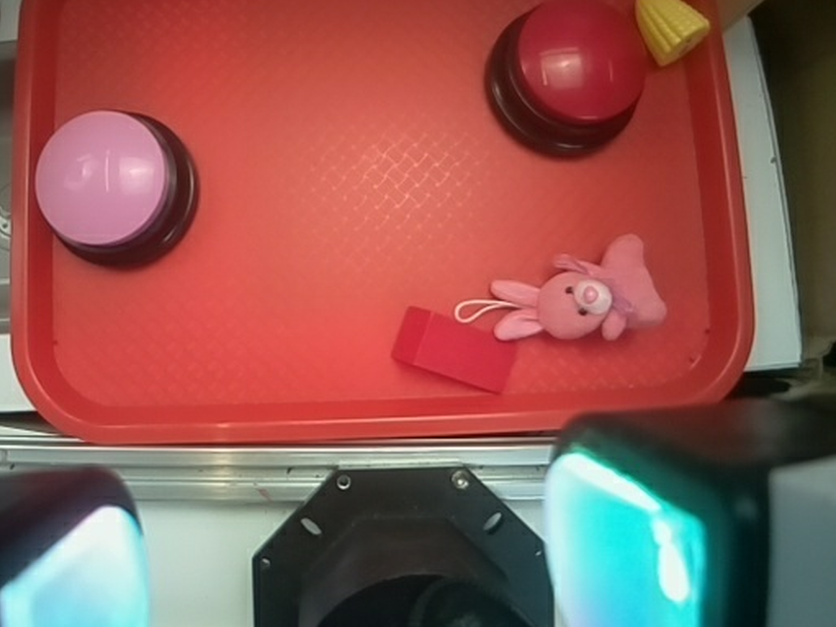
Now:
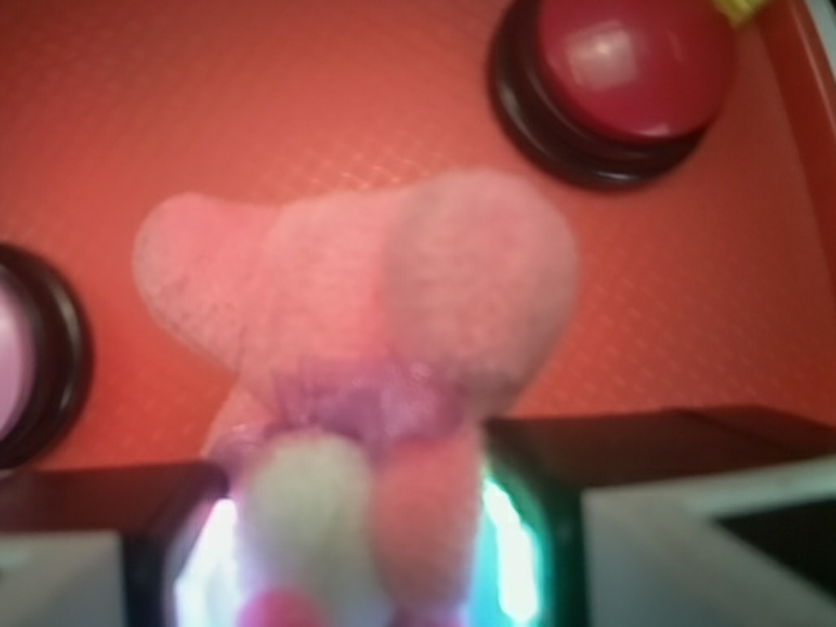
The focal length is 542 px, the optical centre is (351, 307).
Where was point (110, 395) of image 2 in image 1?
[204, 232]
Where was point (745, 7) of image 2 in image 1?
[668, 51]
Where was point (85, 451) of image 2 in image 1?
[181, 265]
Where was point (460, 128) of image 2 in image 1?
[463, 102]
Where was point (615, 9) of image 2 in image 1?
[571, 38]
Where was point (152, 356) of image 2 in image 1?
[236, 212]
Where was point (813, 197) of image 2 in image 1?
[703, 189]
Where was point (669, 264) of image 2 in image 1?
[589, 215]
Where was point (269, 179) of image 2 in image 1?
[332, 112]
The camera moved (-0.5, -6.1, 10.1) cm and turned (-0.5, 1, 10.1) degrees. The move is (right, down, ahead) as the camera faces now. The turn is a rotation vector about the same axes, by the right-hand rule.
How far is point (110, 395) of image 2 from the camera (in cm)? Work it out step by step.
Same point in image 1: (204, 232)
Lens distortion: small
Without the rotation = (204, 232) rotated by (0.5, -1, -10.1) degrees = (182, 255)
Shift in y = 255 - 395 = -140 px
Pixels from centre = 255 - 307 = -52 px
Depth = (focal length * move down - pixels from centre * move ahead) / shift = (542 * (-6.1) - (-52) * 10.1) / (-140) = (-3306.2 - (-525.2)) / (-140) = -2781 / (-140) = 19.9 cm
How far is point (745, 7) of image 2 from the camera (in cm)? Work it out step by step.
Same point in image 1: (668, 51)
Lens distortion: too large to triangulate
Depth by eye: about 18.9 cm
